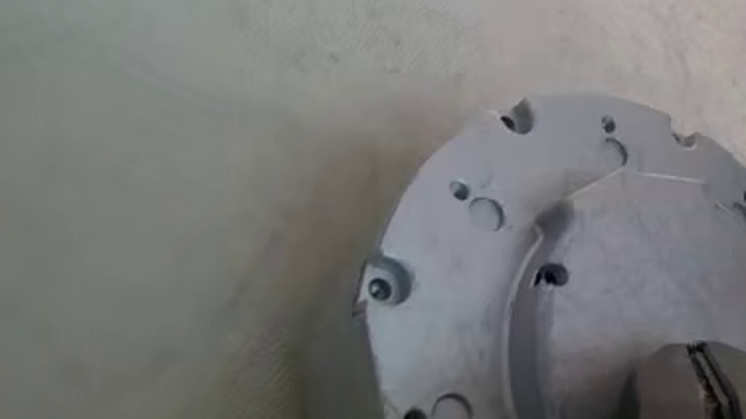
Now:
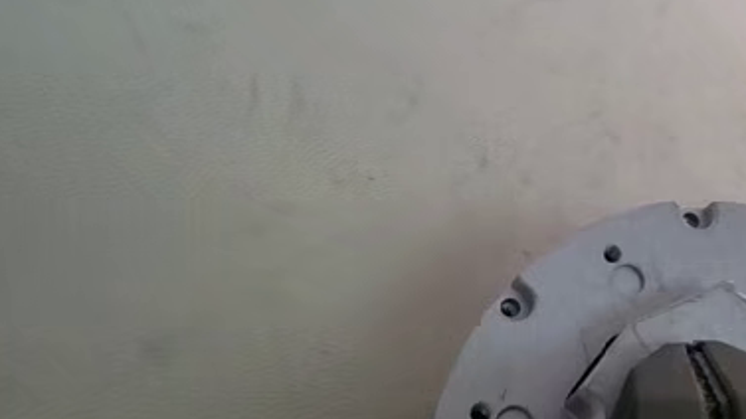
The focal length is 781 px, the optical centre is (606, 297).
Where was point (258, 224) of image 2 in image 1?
out of view
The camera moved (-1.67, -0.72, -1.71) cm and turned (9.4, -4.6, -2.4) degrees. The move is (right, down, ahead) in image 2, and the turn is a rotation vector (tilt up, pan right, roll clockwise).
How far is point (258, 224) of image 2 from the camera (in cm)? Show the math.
Match in image 1: out of view, so can't triangulate
Estimated depth ≈ 12.0 cm
